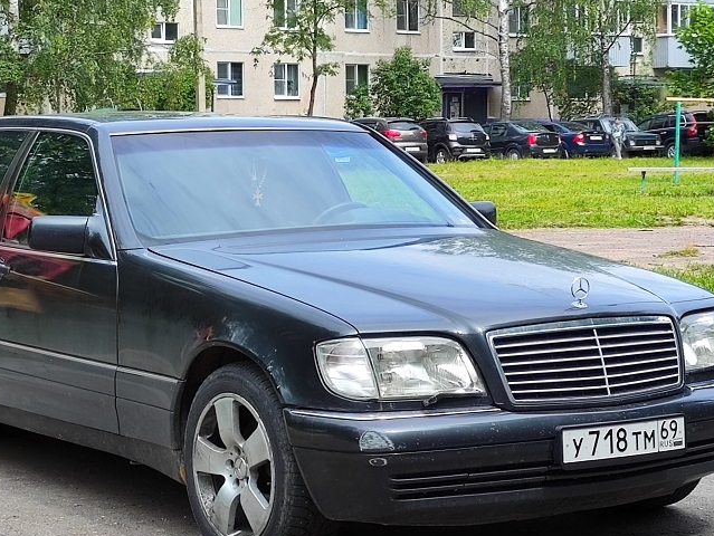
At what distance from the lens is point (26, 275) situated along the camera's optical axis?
6515mm

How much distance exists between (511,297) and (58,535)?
1884 millimetres

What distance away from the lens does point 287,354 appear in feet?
17.0

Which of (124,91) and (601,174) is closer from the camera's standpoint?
(601,174)

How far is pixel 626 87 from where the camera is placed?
252 ft

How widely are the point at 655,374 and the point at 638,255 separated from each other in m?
12.0

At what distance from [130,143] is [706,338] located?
2370 mm

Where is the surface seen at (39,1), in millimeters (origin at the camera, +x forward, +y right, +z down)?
(48282, -9228, -7751)

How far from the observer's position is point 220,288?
554cm

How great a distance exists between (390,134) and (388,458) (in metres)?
51.8

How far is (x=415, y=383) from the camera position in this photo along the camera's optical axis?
5.11 metres

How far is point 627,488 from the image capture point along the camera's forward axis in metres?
5.35

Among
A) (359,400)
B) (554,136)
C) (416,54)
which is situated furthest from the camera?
(416,54)

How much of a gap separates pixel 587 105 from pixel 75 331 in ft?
231

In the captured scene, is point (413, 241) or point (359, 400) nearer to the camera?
point (359, 400)

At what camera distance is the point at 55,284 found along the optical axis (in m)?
6.33

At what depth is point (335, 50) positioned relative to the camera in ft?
238

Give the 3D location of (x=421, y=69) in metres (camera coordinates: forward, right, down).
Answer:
(71.68, 2.78, -8.51)

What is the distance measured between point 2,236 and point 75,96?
43263 mm

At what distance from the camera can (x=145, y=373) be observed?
229 inches

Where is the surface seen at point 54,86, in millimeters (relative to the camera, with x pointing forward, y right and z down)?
(49299, -8992, -5393)

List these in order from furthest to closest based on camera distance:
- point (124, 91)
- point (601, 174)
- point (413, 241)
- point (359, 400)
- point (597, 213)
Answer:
1. point (124, 91)
2. point (601, 174)
3. point (597, 213)
4. point (413, 241)
5. point (359, 400)

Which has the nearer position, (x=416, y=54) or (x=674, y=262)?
(x=674, y=262)
